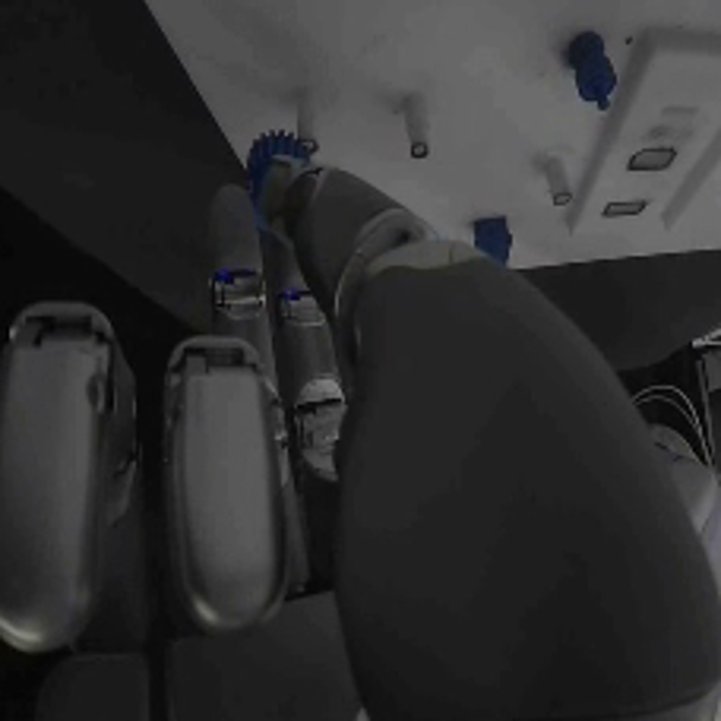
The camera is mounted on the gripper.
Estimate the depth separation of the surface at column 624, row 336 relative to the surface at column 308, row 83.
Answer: 288 millimeters
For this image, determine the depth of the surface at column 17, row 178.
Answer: 158 millimeters
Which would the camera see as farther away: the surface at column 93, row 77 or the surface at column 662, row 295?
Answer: The surface at column 662, row 295
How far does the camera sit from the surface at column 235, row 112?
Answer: 146 millimeters
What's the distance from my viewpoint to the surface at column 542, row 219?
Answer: 217 millimeters
